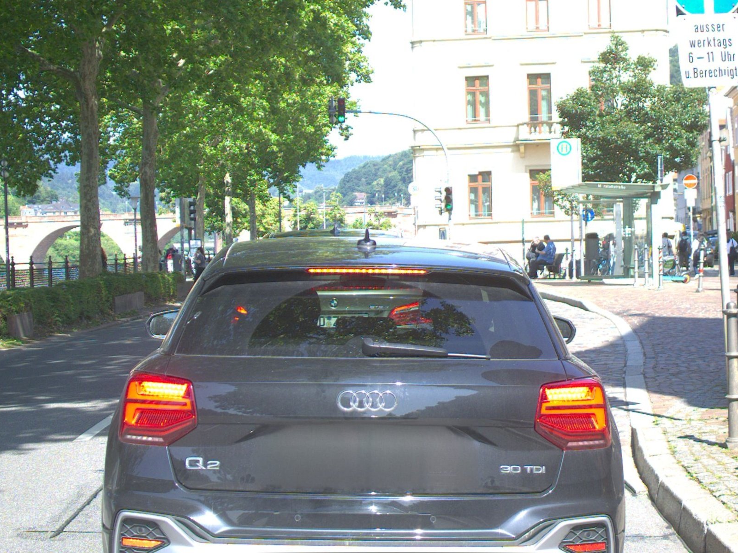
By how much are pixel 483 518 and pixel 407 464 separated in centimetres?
34

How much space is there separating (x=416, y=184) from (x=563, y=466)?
6423 cm

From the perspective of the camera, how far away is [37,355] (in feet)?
76.8

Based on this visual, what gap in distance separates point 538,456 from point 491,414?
20 cm

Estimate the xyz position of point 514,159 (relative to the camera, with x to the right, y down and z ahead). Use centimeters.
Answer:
(634, -507, 6869)

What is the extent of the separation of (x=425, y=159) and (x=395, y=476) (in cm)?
6414

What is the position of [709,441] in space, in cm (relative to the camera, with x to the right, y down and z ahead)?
(219, 106, 1014)

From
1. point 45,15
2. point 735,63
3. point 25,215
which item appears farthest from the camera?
point 25,215

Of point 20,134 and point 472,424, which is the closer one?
point 472,424

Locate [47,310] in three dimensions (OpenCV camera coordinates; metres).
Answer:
(-5.76, 0.61, 28.33)

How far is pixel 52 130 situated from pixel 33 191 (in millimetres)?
3595

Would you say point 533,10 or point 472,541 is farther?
point 533,10

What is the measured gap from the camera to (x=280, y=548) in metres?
4.98

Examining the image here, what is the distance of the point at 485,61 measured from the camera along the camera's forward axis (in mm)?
68743

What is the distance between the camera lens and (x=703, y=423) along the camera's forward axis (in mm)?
11521

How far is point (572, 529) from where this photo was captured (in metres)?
4.96

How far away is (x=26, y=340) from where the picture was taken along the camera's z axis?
2599 cm

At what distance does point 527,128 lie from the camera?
6860cm

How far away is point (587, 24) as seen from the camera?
223ft

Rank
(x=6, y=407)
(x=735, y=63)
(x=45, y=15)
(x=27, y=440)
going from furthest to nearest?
(x=45, y=15), (x=6, y=407), (x=27, y=440), (x=735, y=63)

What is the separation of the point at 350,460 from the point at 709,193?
211 ft

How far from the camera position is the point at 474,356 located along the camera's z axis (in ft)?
17.8

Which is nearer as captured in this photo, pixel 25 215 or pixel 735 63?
pixel 735 63
